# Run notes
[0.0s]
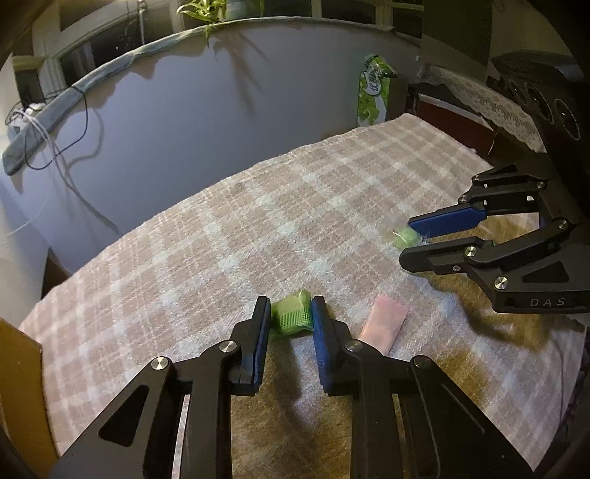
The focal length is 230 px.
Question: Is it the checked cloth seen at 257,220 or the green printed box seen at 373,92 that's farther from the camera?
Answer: The green printed box

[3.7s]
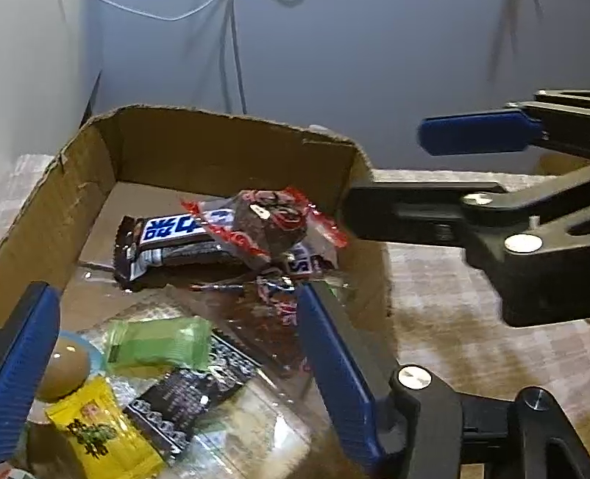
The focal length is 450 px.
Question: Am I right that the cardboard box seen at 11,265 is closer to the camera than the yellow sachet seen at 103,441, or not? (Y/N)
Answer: N

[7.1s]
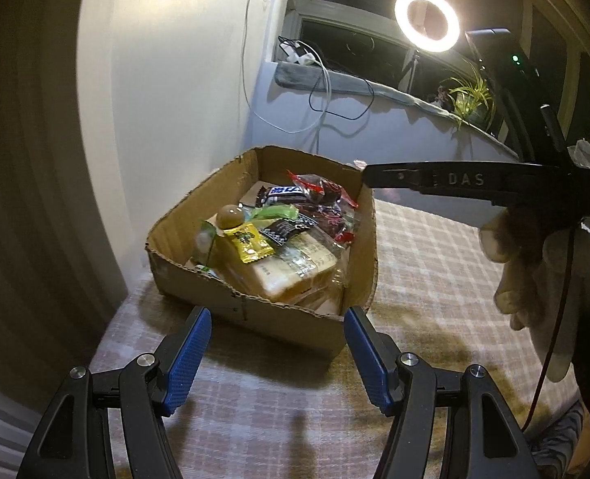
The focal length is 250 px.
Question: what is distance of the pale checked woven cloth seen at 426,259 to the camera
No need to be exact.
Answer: 31 cm

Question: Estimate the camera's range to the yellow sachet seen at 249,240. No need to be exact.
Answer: 20 cm

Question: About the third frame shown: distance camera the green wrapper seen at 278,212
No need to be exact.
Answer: 23 cm

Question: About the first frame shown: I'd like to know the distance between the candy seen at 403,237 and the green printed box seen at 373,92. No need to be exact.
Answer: 71 cm

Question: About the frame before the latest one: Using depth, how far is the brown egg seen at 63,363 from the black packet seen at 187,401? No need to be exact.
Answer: 5 cm

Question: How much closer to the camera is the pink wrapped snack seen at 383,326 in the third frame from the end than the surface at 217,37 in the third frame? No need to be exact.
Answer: 15 cm

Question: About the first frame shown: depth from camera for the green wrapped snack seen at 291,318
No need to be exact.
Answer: 11 cm

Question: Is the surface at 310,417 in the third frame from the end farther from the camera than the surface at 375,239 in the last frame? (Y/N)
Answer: N

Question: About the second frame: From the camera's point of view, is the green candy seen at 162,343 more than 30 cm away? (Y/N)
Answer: N

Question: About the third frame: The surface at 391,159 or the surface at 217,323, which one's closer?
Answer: The surface at 217,323

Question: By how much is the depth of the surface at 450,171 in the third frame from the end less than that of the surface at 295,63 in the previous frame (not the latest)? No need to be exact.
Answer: 49 cm

